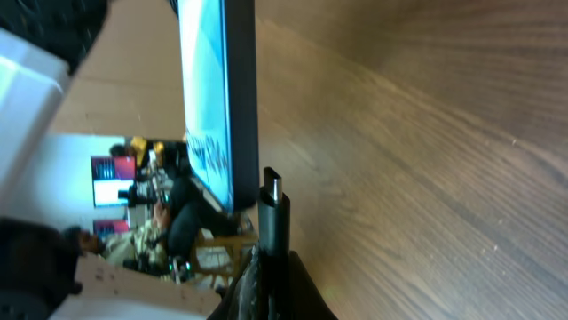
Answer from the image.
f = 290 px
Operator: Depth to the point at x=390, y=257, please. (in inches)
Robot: 12.9 inches.
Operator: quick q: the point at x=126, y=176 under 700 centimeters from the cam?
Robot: Yes.
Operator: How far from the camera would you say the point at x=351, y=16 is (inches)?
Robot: The point at x=351, y=16 sits about 15.3 inches away.
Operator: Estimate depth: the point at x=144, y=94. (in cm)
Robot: Roughly 76.0 centimeters.
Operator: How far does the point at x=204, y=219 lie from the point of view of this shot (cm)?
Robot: That's 196.9 centimeters.
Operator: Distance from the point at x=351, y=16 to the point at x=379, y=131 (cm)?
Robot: Roughly 16.7 centimeters in a straight line.
